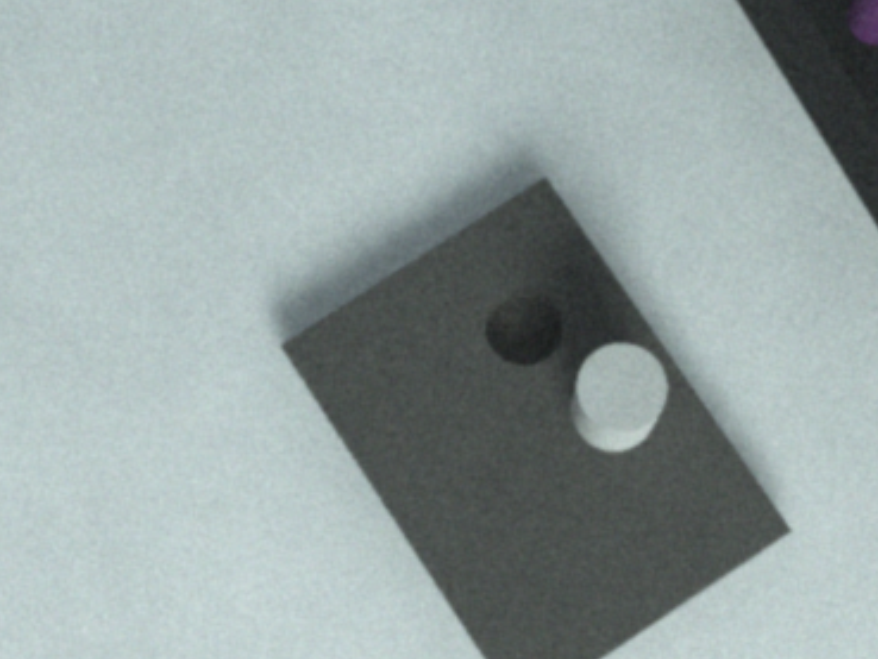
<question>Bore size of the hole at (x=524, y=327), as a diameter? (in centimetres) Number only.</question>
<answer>2.6</answer>
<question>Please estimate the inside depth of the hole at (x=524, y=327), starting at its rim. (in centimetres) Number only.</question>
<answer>1.1</answer>
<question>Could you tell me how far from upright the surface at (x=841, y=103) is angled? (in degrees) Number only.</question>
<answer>0</answer>
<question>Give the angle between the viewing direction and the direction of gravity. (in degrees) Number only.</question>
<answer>13</answer>
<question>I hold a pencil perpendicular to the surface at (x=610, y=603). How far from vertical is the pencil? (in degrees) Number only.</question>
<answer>0</answer>
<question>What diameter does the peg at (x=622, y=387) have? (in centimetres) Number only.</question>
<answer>2.7</answer>
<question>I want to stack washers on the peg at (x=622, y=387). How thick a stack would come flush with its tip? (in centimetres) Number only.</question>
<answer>3.7</answer>
